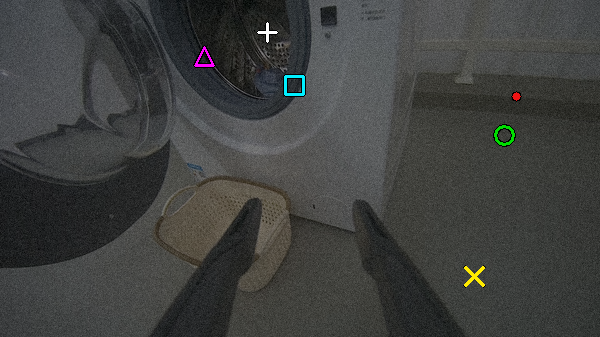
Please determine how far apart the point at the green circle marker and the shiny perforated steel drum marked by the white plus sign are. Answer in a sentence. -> distance from the point at the green circle marker to the shiny perforated steel drum marked by the white plus sign is roughly 827 millimeters
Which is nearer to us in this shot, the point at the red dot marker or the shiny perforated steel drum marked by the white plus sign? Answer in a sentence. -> Between the point at the red dot marker and the shiny perforated steel drum marked by the white plus sign, the one that comes first in depth is the shiny perforated steel drum marked by the white plus sign.
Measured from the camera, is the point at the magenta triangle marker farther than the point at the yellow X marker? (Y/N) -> Y
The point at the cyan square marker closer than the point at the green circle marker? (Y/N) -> Y
